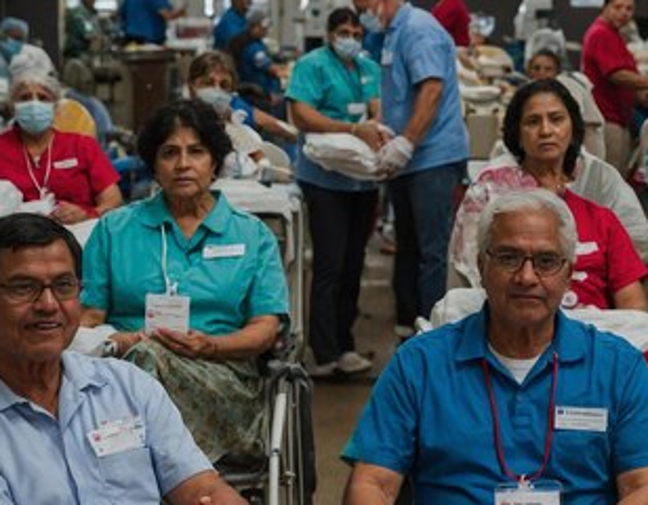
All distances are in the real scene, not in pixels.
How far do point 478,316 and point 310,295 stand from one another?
3.49m

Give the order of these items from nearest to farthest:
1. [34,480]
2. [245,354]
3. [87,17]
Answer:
[34,480] < [245,354] < [87,17]

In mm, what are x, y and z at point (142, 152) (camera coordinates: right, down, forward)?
(-483, -267, 4553)

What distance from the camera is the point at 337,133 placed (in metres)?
6.60

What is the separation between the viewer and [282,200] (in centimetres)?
527

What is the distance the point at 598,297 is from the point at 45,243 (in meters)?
2.08

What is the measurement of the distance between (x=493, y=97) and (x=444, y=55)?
3.02 m

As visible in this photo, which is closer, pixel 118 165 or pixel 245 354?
pixel 245 354

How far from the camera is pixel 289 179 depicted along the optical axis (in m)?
6.93

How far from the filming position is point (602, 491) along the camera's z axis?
2.94 metres

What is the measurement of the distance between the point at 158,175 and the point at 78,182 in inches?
55.6

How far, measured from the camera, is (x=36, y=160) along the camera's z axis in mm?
5771

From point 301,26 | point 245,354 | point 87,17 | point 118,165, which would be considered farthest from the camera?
point 87,17

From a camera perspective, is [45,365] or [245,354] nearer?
[45,365]

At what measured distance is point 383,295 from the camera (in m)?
8.47

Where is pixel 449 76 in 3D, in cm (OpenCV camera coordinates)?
(50, -70, 675)

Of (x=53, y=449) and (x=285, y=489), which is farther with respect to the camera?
(x=285, y=489)

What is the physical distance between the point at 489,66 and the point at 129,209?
8.11 meters

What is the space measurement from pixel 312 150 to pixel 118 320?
7.68 ft

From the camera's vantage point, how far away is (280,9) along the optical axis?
1855 centimetres

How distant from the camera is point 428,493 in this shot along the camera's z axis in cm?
299

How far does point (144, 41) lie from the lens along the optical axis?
1533 cm

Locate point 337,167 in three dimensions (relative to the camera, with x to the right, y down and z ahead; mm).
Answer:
(53, -327, 6498)
